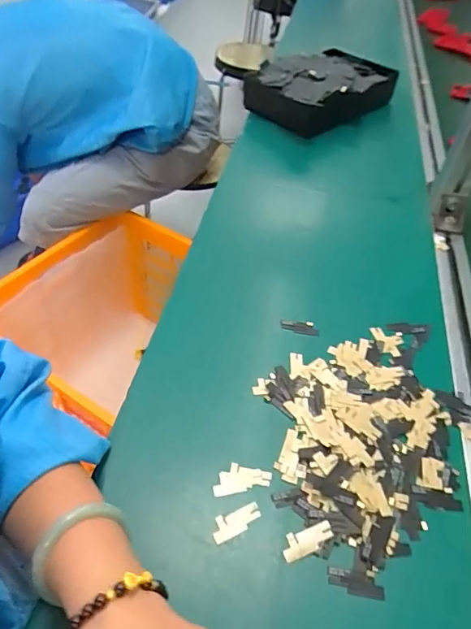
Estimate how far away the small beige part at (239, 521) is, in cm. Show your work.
Edge pixels: (212, 534), (261, 514)
Real span ~ 4.0 cm
Apparent span = sqrt((261 - 212)**2 + (534 - 514)**2) = 53 px
Focal length ~ 460 px
Distance from the camera = focal length * real span / apparent span = 460 * 4.0 / 53 = 34.7 cm
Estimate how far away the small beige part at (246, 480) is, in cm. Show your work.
Edge pixels: (212, 487), (272, 474)
Real span ~ 4.9 cm
Apparent span = sqrt((272 - 212)**2 + (487 - 474)**2) = 61 px
Distance from the camera = focal length * real span / apparent span = 460 * 4.9 / 61 = 37.0 cm
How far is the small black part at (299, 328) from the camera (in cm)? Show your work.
Edge pixels: (280, 326), (318, 330)
Real span ~ 4.0 cm
Apparent span = sqrt((318 - 280)**2 + (330 - 326)**2) = 38 px
Distance from the camera = focal length * real span / apparent span = 460 * 4.0 / 38 = 48.4 cm
